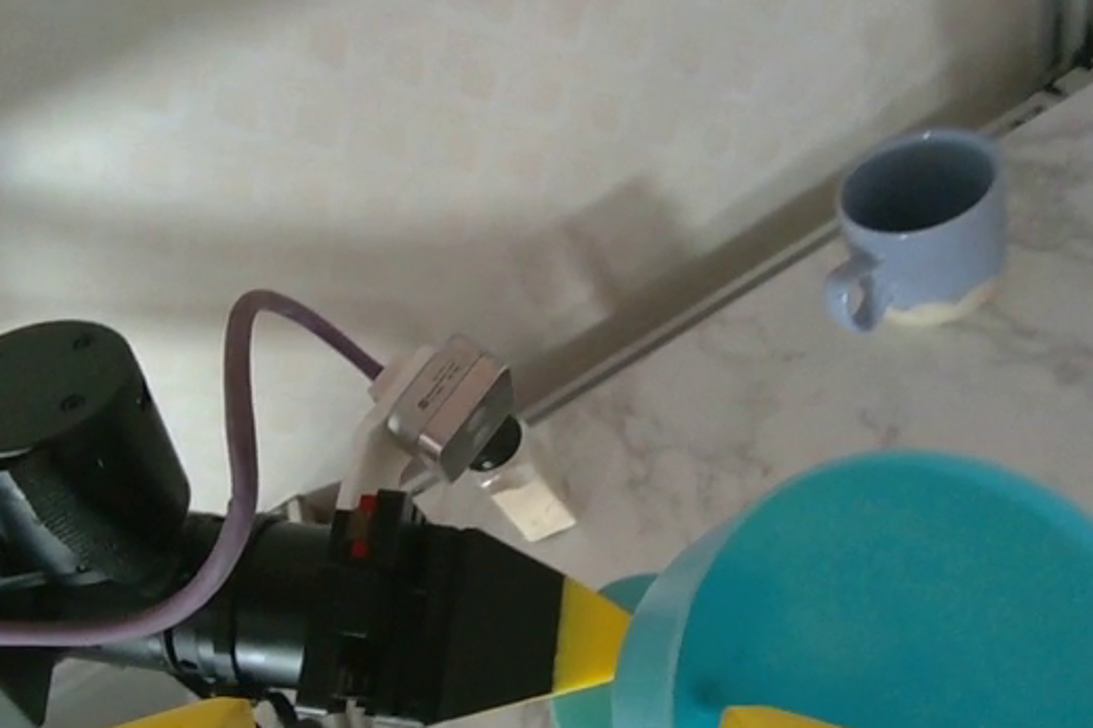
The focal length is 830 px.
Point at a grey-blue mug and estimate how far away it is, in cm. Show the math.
Location: (924, 198)
Endpoints: (916, 135), (916, 324)
Size in the image = 324 − 135 = 189 px
True size ≈ 11.6 cm
Distance from the camera = focal length × true size / size in the image = 830 × 11.6 / 189 = 50.9 cm
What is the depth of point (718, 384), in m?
0.590
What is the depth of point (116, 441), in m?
0.226
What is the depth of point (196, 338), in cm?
59.6
